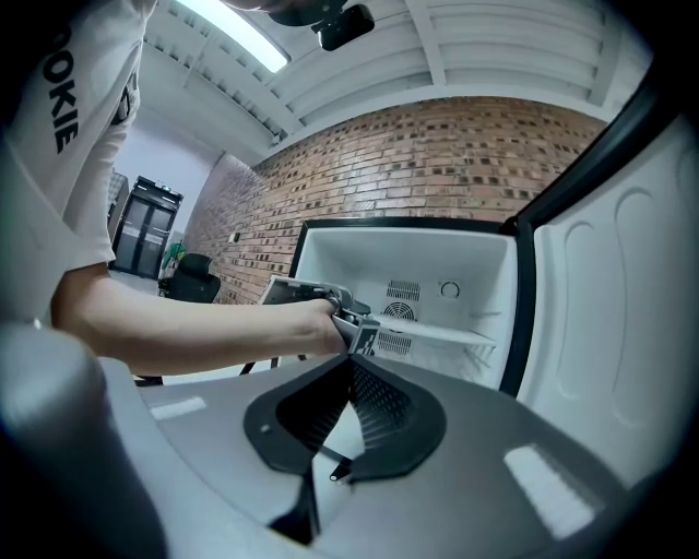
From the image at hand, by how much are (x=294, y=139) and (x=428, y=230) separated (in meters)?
1.942

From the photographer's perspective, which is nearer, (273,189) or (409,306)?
(409,306)

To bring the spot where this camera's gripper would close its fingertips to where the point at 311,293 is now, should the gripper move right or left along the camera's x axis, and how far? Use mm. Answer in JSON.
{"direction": "left", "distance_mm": 41}

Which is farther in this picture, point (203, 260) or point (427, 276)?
point (203, 260)

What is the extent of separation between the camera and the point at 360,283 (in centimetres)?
47.8

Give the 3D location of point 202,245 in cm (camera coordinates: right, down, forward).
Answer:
(-244.2, -49.3, 214.8)

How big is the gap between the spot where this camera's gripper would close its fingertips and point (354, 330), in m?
0.051

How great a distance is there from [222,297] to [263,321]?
65.30 inches

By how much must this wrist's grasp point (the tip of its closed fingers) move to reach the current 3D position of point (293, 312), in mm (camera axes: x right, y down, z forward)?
(-51, -15, 52)

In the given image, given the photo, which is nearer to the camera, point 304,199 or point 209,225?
point 304,199

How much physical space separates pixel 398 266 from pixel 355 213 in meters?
0.504

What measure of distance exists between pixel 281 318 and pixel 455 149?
99.4 cm

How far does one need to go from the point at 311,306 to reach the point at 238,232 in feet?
5.647

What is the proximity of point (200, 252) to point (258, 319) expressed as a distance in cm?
311.6

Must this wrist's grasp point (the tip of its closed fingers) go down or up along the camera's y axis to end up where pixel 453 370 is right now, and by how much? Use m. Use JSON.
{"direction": "down", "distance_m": 0.174}

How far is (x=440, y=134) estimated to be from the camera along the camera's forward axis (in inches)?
25.82

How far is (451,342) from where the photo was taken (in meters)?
0.339

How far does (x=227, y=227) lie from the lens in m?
1.643

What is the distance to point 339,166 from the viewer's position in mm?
942

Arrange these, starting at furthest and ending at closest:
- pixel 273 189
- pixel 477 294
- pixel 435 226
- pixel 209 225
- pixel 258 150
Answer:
pixel 209 225, pixel 258 150, pixel 273 189, pixel 477 294, pixel 435 226

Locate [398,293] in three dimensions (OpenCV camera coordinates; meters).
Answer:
(0.127, 0.049, 0.426)

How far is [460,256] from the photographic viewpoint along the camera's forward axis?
0.263 meters

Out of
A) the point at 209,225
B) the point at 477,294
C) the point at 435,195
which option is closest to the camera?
the point at 477,294

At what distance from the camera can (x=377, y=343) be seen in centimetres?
42.1

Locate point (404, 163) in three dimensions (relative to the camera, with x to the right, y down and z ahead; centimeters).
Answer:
(27.7, -57.3, 72.4)

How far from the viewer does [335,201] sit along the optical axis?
34.70 inches

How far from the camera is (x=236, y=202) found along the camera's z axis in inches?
67.04
